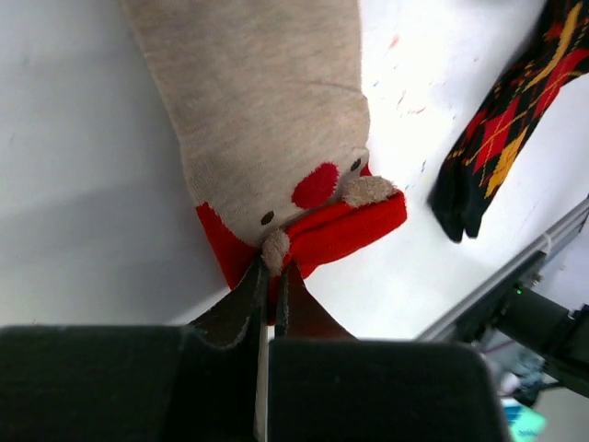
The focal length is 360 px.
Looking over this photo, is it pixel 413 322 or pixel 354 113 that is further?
pixel 413 322

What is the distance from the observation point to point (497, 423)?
3.0 cm

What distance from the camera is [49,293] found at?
107 millimetres

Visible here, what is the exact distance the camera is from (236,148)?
0.12 m

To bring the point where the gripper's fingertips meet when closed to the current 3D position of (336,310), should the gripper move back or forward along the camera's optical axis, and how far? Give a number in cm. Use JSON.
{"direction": "forward", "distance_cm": 6.8}

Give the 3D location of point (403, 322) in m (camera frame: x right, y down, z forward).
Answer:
(0.090, 0.081, 0.293)

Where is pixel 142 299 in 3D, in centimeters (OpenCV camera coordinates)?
(-5.4, 2.7, 12.8)

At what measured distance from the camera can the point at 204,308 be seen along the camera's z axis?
0.491 ft

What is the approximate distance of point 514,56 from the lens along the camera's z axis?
221mm

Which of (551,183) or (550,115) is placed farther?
(551,183)

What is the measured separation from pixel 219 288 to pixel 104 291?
0.148 feet

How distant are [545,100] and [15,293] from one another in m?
0.32

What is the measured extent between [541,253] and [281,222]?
47.5 cm

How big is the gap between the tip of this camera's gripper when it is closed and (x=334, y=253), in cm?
2.4

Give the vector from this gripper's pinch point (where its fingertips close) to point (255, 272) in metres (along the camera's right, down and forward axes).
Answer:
(-0.007, -0.001, -0.026)

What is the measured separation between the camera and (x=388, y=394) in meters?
0.03

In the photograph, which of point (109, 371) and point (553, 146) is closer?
point (109, 371)

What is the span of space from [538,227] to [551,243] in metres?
0.09

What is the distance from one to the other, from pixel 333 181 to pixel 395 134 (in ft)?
0.19

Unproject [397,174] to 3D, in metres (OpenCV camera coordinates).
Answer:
(0.056, -0.027, 0.196)

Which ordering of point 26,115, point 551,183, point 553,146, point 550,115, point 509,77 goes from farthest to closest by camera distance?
point 551,183 > point 553,146 > point 550,115 > point 509,77 > point 26,115

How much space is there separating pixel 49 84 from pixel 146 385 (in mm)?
86

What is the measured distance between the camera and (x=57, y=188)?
97 millimetres

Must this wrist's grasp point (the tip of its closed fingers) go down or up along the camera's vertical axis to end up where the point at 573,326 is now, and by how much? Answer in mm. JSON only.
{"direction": "down", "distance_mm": 94}

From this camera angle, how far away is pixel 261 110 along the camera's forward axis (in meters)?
0.12

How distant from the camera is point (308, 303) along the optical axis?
9.6 cm

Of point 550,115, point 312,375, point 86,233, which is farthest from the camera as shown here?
point 550,115
